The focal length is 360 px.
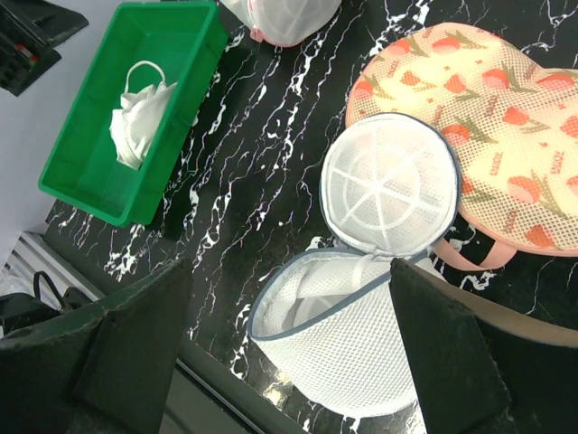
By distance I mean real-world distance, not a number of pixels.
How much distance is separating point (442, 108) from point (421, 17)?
0.550 ft

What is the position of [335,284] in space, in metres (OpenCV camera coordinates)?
(0.045, 0.066, 0.368)

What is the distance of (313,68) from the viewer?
1.653 feet

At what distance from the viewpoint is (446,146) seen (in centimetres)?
34.9

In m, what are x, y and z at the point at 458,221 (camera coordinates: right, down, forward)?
(0.177, 0.001, 0.376)

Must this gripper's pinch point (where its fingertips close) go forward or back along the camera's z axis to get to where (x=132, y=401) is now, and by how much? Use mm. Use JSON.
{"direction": "back", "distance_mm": 54}

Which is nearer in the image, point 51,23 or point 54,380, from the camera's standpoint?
point 54,380

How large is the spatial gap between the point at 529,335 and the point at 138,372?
96 millimetres

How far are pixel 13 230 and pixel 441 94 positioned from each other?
2.582 feet

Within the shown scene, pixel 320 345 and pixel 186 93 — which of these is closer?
pixel 320 345

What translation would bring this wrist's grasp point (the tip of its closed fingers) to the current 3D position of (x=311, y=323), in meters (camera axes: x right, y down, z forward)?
(0.017, 0.067, 0.149)

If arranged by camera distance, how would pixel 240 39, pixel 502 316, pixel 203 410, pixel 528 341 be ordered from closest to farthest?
pixel 528 341, pixel 502 316, pixel 203 410, pixel 240 39

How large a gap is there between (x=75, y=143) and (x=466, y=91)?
2.083 ft

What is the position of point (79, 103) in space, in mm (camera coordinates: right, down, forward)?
(-380, -209, 623)

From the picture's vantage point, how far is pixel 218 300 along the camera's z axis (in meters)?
0.477

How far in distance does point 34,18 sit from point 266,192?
1.033ft

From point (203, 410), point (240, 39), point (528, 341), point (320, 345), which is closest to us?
point (528, 341)

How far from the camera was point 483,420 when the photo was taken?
7.7 centimetres

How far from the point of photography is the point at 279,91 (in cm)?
51.9

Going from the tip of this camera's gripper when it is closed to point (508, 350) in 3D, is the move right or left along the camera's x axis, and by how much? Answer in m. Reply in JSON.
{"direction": "right", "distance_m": 0.043}

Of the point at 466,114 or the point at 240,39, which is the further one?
the point at 240,39

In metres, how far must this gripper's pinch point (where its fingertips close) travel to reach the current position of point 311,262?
0.248

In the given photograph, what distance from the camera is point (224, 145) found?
1.764ft

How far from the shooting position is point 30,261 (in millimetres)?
667

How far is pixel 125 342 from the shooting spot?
0.299 feet

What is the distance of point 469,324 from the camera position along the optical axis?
0.083m

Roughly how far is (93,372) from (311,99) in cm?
46.8
